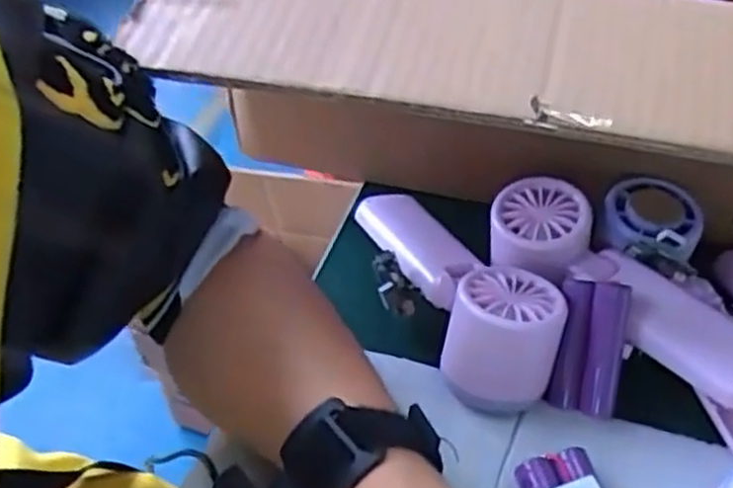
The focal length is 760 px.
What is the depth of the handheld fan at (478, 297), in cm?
41.3
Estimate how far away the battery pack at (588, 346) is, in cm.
39.9
